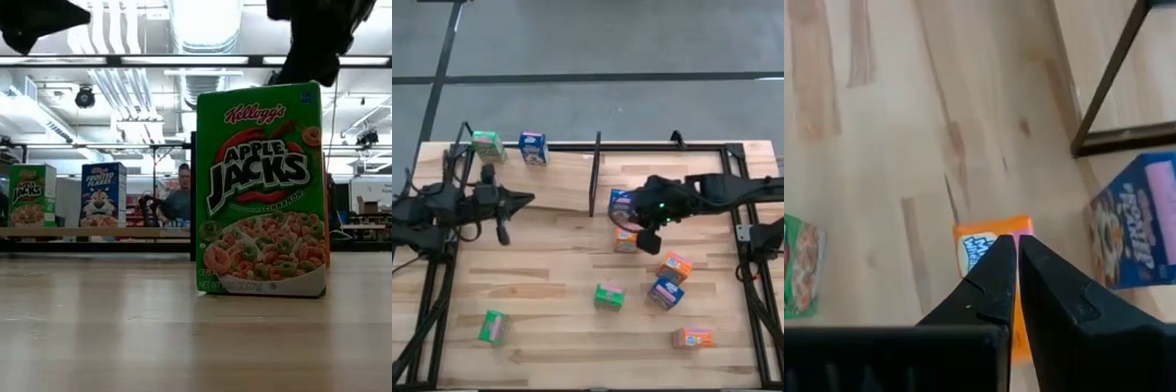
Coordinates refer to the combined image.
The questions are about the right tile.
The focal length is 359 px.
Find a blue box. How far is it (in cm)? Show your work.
Pixel: (1165, 222)
Opposite edges: (1159, 152), (1171, 283)
Size in the image = √((1171 - 1159)² + (283 - 152)²) = 132 px
Actual size ≈ 7.0 cm
Distance from the camera = focal length × actual size / size in the image = 359 × 7.0 / 132 = 19.0 cm
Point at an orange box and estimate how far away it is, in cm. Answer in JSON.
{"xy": [971, 246], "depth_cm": 18.5}
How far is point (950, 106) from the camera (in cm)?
34.7
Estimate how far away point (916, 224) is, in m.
0.313
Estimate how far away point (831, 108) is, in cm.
35.0
